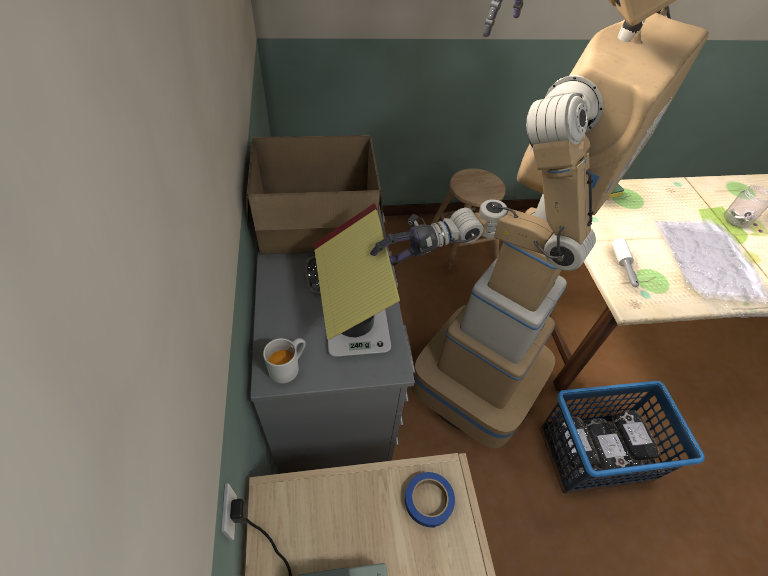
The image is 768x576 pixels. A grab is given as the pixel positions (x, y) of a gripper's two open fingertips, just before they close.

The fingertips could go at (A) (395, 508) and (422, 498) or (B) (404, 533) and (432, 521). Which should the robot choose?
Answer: A

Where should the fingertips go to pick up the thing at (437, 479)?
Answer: [[434, 533], [435, 509]]

